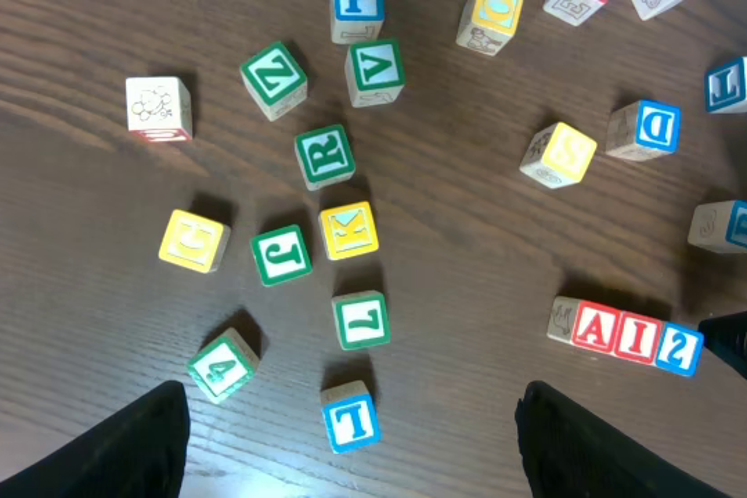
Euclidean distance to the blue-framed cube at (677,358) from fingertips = 29 cm.
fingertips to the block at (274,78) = 22 cm.
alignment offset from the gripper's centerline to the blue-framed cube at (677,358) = Right: 21 cm, down: 12 cm.
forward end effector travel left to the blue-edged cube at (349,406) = 13 cm.
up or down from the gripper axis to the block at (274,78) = Up.
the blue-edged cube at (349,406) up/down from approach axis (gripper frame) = Down: 13 cm.
